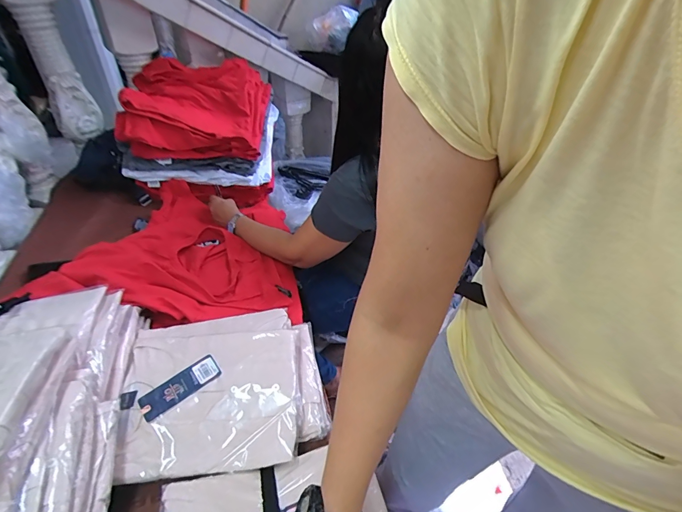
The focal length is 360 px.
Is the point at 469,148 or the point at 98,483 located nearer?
the point at 469,148

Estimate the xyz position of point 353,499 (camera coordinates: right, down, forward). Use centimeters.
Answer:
(1.2, 23.6, 35.2)

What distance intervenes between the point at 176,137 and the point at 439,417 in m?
0.956

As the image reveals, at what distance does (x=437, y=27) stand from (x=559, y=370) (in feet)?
0.952

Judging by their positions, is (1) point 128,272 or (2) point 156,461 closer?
(2) point 156,461

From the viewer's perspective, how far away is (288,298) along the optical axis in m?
0.799

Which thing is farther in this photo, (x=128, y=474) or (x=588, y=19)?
(x=128, y=474)

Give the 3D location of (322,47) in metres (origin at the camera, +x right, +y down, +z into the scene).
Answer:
(-0.126, -1.448, 2.514)

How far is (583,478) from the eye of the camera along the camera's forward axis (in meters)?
0.379

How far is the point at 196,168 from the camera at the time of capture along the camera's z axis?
3.455 feet

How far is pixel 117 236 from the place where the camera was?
102.1 centimetres

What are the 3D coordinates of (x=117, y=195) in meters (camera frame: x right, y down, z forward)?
(-0.637, -0.173, 1.034)

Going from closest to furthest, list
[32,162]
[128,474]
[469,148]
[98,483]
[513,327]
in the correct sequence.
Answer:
[469,148] < [513,327] < [98,483] < [128,474] < [32,162]

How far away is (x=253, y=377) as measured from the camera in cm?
57.1

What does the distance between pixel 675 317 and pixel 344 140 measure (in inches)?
25.44

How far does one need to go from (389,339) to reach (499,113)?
0.211m

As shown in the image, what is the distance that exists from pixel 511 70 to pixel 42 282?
888mm

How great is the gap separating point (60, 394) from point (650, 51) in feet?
2.057

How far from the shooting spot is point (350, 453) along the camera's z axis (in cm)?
34.9

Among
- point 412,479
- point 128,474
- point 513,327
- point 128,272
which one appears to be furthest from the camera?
point 128,272

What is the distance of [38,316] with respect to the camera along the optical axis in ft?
1.757

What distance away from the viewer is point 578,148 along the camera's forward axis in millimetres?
186

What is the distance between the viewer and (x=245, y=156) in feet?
3.531
